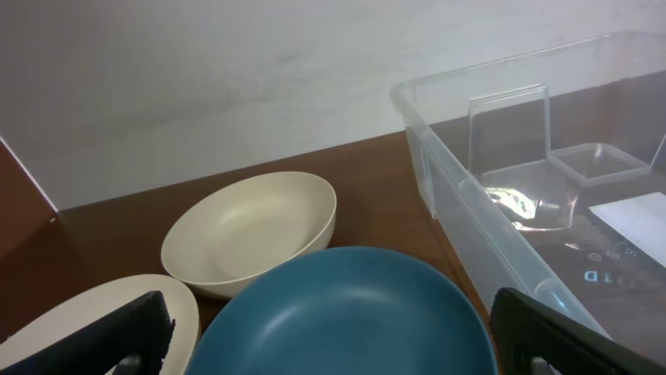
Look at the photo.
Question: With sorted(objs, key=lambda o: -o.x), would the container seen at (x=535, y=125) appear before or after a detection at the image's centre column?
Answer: before

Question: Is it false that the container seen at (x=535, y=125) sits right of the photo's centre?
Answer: no

